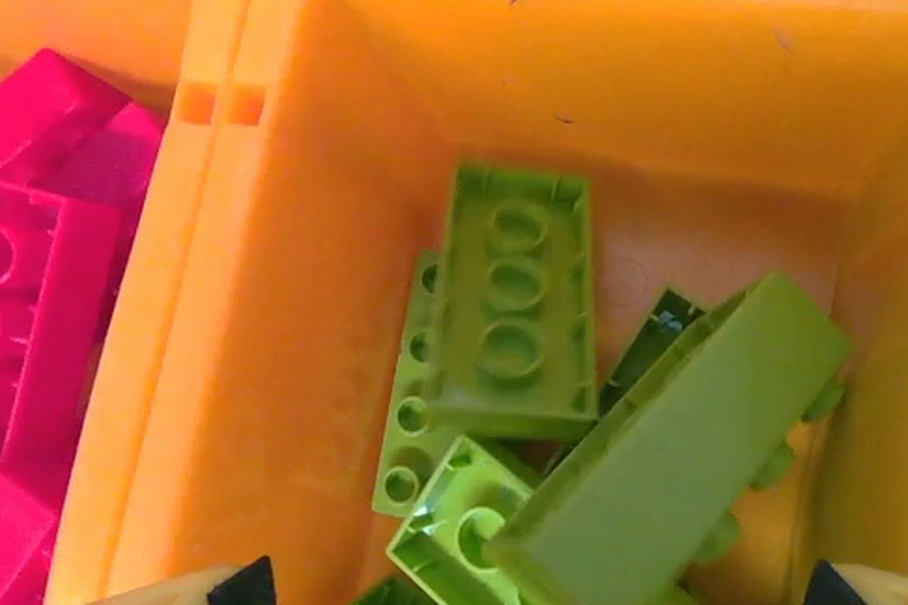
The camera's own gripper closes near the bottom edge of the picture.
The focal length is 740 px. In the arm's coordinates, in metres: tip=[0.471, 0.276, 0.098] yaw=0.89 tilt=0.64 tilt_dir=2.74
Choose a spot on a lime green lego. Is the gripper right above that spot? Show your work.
Lime green lego: at (514, 312)
Going straight down, the gripper lands at: (563, 575)
Gap right in the picture ≈ -0.014 m
Gap up in the picture ≈ 0.047 m
Picture right, in the arm's axes = (cos(yaw), sin(yaw)) = (cos(0.89), sin(0.89)) = (0.629, 0.777)
Picture up, in the arm's axes = (-sin(yaw), cos(yaw)) = (-0.777, 0.629)
Move = gap right * picture right + gap up * picture up = -0.014 * (0.629, 0.777) + 0.047 * (-0.777, 0.629) = (-0.045, 0.019) m
Target = tip + move = (0.471, 0.276) + (-0.045, 0.019) = (0.426, 0.295) m
Distance to move = sqrt((-0.045)^2 + 0.019^2) = 0.049 m
Lined up (within 0.02 m)? 0.049 >= 0.02, so no
